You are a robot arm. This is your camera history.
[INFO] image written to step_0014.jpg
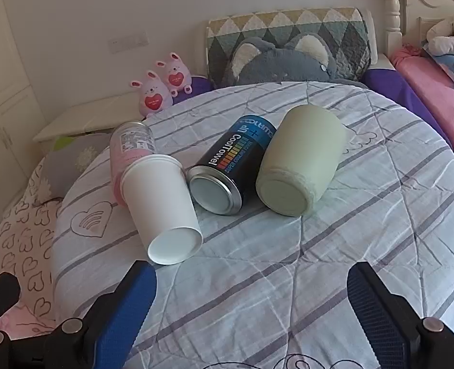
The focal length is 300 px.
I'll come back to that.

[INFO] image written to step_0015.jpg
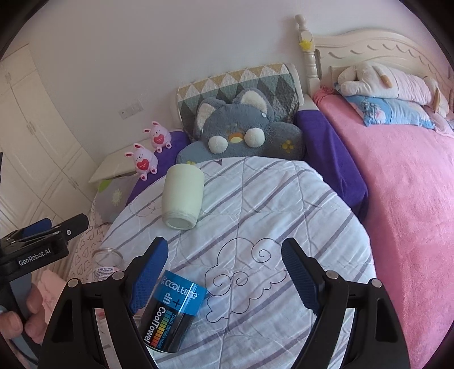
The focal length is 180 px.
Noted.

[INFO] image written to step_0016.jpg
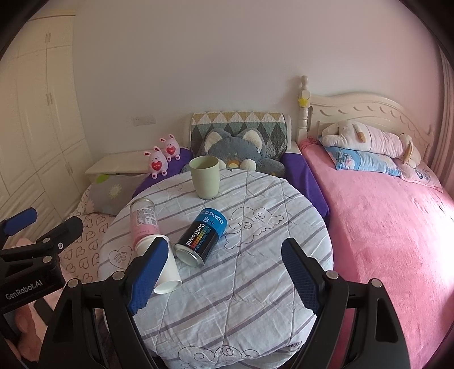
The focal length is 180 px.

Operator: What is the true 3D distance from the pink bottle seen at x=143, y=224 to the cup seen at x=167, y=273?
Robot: Approximately 0.118 meters.
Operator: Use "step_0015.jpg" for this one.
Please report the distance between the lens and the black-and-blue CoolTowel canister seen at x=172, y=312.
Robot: Approximately 0.167 meters.
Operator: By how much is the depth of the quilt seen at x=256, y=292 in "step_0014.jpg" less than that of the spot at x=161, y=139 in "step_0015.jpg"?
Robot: 0.610 meters.
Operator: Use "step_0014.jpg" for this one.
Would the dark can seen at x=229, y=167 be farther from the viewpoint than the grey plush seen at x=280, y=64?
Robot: Nope.
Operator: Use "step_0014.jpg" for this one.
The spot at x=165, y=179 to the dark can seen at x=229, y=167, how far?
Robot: Approximately 0.063 meters.
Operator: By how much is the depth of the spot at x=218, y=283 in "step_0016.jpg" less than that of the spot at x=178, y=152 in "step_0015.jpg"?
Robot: 0.598 meters.
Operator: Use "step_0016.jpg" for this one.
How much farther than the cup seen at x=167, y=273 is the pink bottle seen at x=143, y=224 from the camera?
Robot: Approximately 0.068 meters.
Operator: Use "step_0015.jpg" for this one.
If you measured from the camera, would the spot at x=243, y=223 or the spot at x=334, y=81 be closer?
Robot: The spot at x=243, y=223.
